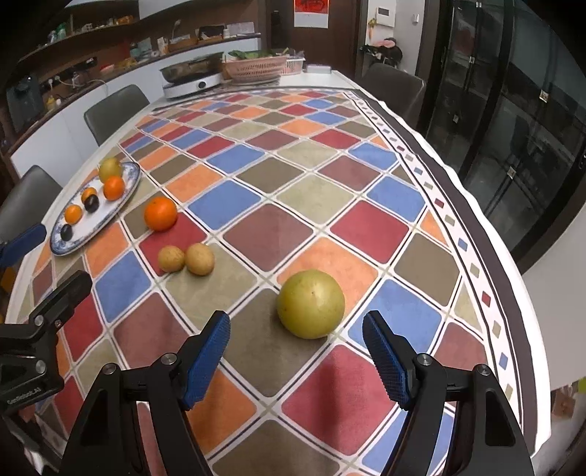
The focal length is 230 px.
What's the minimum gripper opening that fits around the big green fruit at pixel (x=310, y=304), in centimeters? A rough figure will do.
around 5 centimeters
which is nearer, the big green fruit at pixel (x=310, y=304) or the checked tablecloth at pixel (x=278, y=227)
the big green fruit
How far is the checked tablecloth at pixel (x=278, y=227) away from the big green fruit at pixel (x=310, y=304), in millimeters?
around 109 millimeters
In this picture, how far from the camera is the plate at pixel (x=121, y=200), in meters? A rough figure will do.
around 0.25 meters
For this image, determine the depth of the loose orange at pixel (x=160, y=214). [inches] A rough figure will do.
around 8 inches
